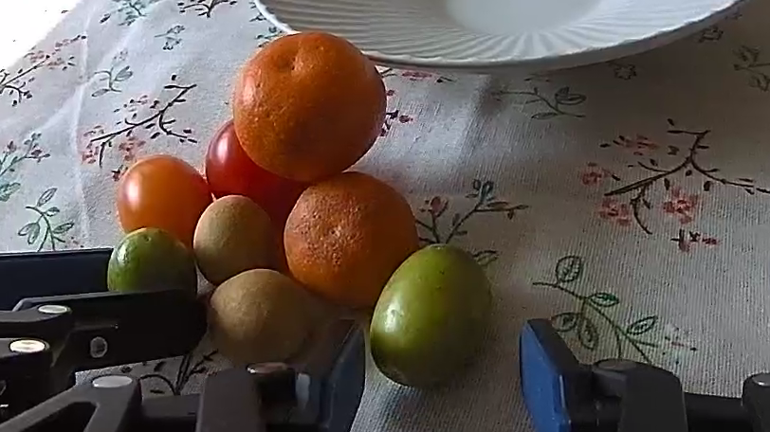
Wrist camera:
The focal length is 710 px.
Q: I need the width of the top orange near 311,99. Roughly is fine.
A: Approximately 4 cm.
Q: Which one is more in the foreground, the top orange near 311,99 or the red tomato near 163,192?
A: The top orange.
